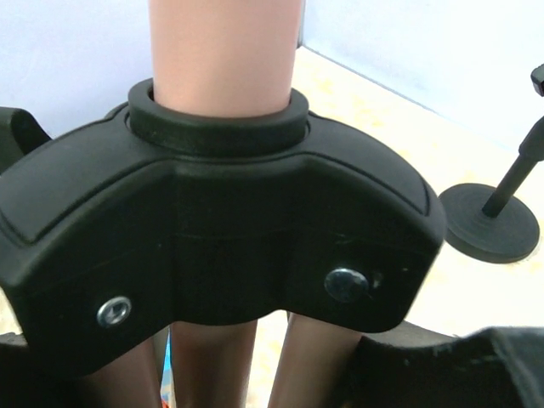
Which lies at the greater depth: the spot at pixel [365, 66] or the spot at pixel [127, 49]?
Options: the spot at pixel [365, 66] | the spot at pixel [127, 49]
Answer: the spot at pixel [365, 66]
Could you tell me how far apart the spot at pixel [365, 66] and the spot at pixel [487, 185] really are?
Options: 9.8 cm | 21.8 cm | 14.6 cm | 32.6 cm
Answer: 32.6 cm
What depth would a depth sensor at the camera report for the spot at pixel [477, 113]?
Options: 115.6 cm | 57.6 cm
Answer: 57.6 cm
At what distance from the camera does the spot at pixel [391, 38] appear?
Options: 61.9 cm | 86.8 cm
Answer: 61.9 cm
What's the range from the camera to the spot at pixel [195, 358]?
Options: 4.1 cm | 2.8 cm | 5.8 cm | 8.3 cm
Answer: 8.3 cm
